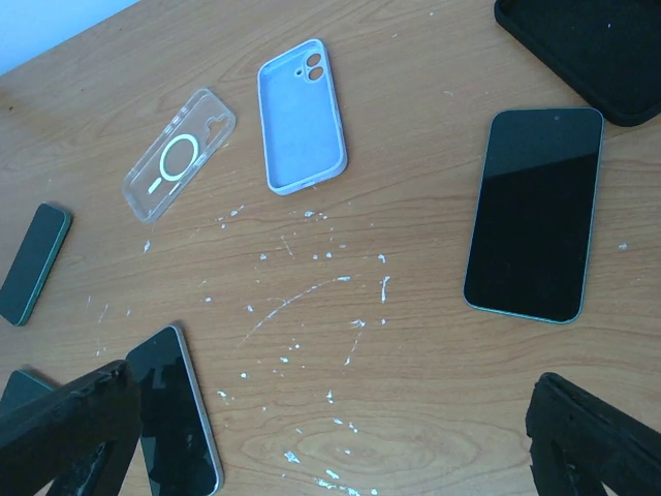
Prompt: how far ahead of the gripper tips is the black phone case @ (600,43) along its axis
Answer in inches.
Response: 9.7 in ahead.

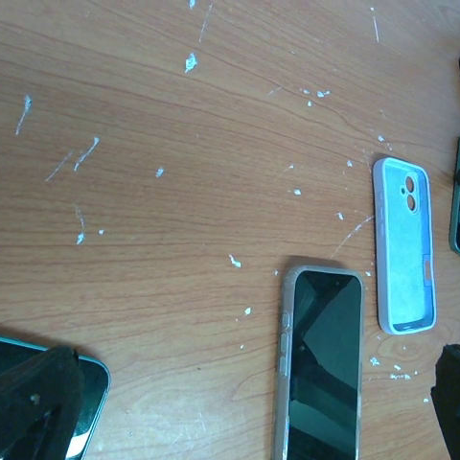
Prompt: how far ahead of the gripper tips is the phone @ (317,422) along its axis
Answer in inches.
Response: 4.0 in ahead.

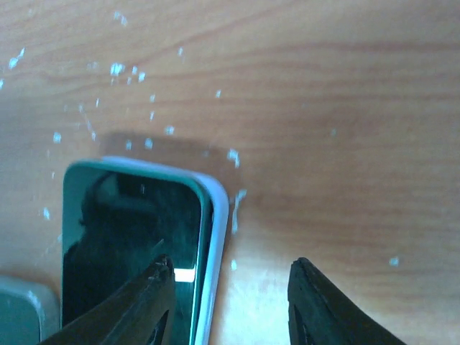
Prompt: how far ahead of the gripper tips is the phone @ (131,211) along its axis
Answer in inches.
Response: 1.1 in ahead.

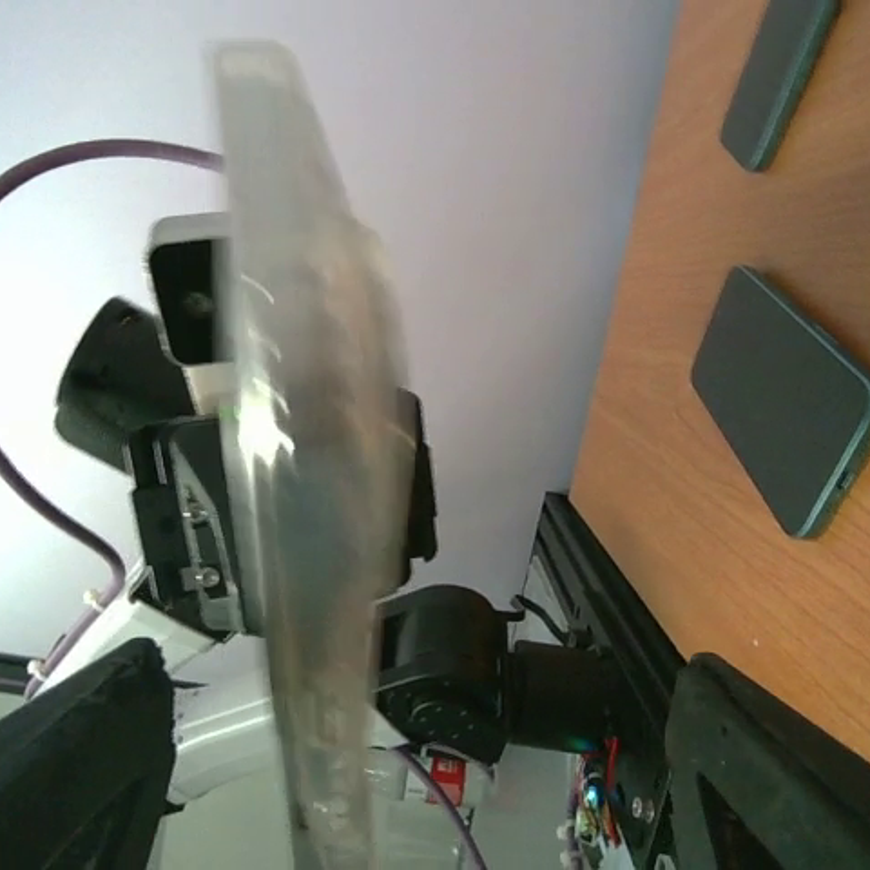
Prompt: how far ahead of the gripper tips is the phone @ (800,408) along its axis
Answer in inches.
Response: 7.5 in ahead.

